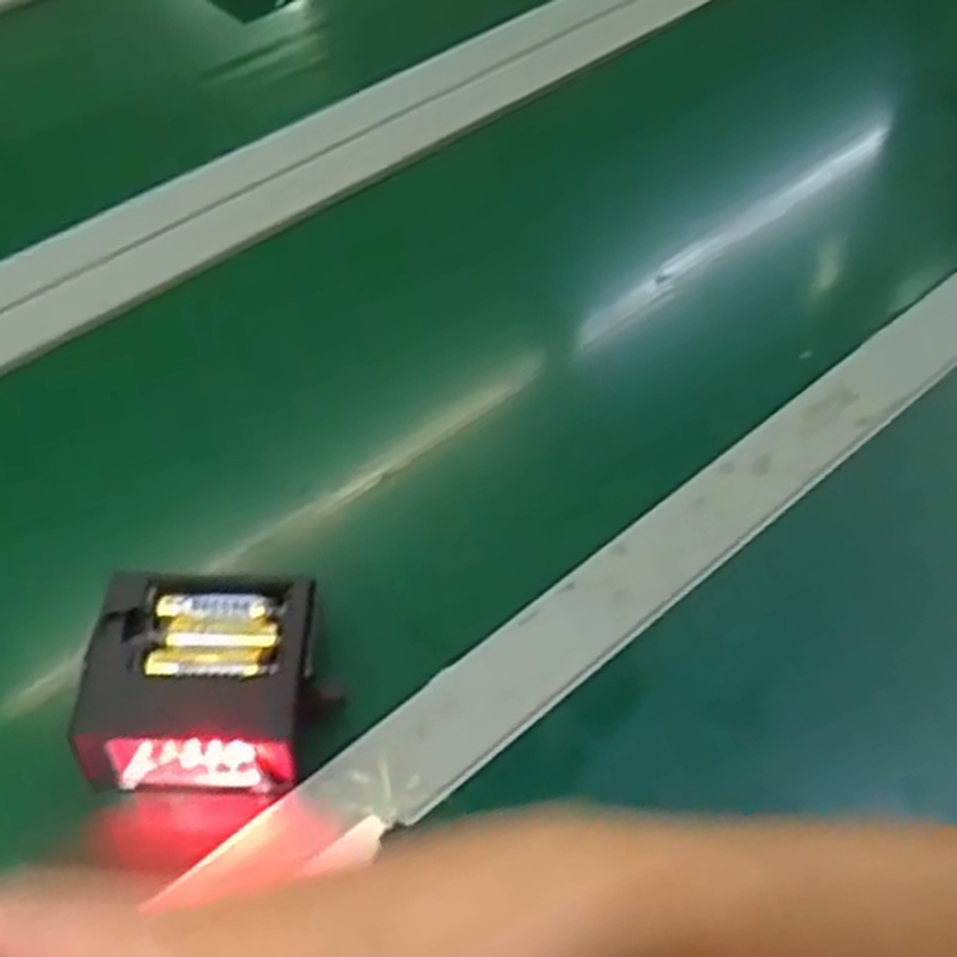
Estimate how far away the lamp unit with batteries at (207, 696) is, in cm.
45.0
